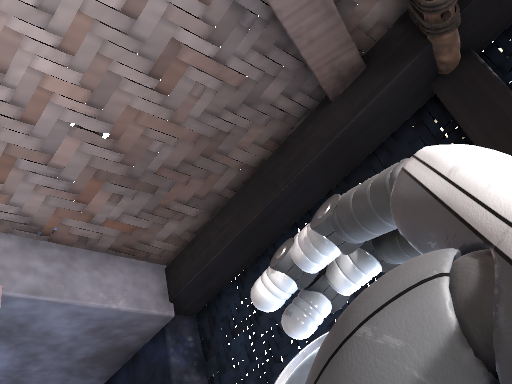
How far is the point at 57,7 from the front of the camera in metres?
0.486

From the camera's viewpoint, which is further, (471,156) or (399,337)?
(471,156)

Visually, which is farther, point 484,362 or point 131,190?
point 131,190

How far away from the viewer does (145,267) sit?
84.0cm

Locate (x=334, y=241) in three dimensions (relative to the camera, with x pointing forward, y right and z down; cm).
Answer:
(17.0, 2.7, 1.7)

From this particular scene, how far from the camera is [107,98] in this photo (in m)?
0.579

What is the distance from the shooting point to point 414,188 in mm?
115

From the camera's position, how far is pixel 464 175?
0.333 feet

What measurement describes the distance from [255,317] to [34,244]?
0.352 meters

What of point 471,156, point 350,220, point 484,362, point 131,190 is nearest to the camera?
point 484,362

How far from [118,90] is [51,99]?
7.6cm

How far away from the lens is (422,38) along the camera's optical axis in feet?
1.814

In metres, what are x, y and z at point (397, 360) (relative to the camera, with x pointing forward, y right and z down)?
(0.080, 0.023, 0.028)

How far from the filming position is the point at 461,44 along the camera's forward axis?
1.815ft

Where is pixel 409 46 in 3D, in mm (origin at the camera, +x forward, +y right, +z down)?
(565, 177, -168)

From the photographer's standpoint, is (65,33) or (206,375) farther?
(206,375)

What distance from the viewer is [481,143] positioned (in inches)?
20.26

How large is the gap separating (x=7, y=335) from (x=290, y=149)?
50.4cm

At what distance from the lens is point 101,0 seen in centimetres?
49.1

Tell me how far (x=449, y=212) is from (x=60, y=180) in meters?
0.638

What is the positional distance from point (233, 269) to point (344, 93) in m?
0.337

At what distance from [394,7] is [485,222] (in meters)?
0.559

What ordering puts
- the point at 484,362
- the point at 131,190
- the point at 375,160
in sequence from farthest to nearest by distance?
1. the point at 131,190
2. the point at 375,160
3. the point at 484,362
